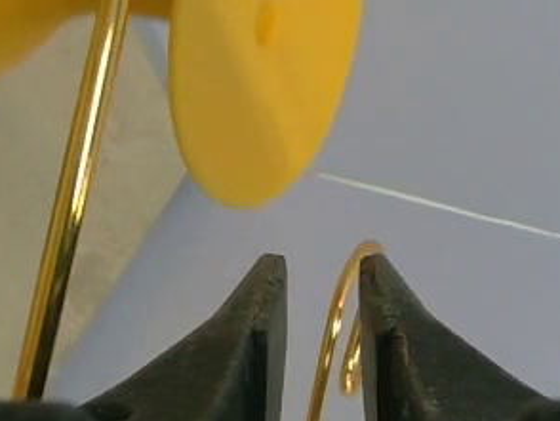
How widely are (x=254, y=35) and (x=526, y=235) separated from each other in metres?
0.510

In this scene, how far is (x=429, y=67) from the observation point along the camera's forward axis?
50.0 cm

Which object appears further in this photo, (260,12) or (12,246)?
(12,246)

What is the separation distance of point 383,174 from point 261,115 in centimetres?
49.7

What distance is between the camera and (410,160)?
60.0 centimetres

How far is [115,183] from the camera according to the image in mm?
573

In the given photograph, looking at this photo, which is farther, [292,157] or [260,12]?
[292,157]

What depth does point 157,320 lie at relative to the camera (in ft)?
2.035

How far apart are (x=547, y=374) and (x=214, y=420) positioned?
51.6 cm

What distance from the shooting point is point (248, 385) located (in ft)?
0.274

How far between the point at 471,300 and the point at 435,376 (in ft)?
1.691

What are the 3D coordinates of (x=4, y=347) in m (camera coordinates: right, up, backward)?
(-0.184, -0.091, -0.516)

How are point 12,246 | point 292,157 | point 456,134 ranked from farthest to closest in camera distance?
point 456,134 → point 12,246 → point 292,157

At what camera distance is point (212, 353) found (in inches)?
3.63

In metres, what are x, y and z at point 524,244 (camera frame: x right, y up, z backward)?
(0.198, -0.028, -0.594)

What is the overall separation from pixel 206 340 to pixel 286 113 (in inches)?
2.59

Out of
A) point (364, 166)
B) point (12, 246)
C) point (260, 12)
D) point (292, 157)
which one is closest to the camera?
point (260, 12)

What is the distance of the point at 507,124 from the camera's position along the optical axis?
512 mm

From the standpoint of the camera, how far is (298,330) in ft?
1.951

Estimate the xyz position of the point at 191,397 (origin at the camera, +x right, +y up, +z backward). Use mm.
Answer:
(-9, -19, -78)

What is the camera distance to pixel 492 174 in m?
0.567

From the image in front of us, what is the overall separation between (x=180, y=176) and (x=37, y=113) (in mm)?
183

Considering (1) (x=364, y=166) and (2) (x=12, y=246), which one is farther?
(1) (x=364, y=166)
